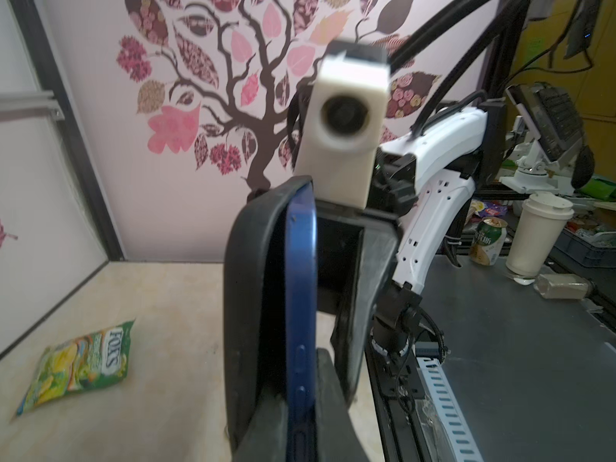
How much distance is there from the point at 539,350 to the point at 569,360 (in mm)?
43

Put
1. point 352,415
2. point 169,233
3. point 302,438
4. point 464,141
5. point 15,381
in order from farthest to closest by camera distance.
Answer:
point 169,233
point 15,381
point 352,415
point 464,141
point 302,438

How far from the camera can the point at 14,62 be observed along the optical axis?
521 millimetres

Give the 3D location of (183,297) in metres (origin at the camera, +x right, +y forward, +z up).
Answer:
(-0.306, 0.624, -0.151)

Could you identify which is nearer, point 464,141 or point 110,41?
point 464,141

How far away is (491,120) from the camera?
14.39 inches

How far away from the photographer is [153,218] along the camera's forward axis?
76.1cm

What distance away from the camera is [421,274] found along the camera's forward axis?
423mm

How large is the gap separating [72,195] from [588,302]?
4.279 feet

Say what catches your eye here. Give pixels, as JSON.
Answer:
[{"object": "black phone case", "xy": [247, 295]}, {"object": "blue phone", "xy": [301, 304]}]

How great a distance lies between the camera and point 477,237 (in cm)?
71.2

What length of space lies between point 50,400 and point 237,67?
694mm

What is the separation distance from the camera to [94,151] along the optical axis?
2.211ft

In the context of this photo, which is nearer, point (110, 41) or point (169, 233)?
point (110, 41)

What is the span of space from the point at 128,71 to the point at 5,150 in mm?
304

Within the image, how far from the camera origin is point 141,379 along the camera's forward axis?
1.492 ft

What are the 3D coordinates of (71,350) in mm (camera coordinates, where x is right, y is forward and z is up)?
(-435, 462, -203)

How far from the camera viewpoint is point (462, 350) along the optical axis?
20.03 inches
